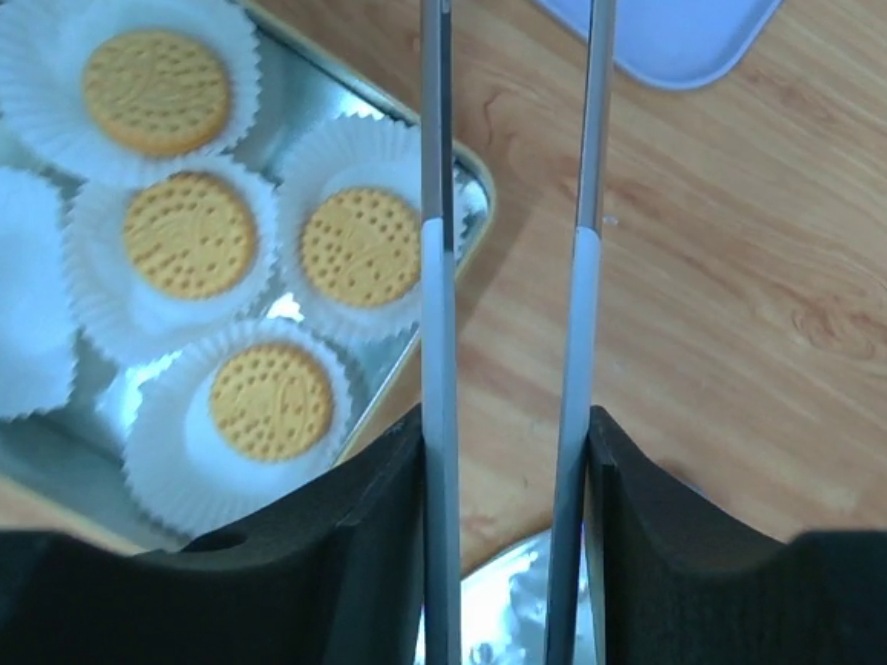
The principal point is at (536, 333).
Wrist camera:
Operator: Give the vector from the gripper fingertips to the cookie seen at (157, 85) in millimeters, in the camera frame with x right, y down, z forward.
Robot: (-134, -111, 92)
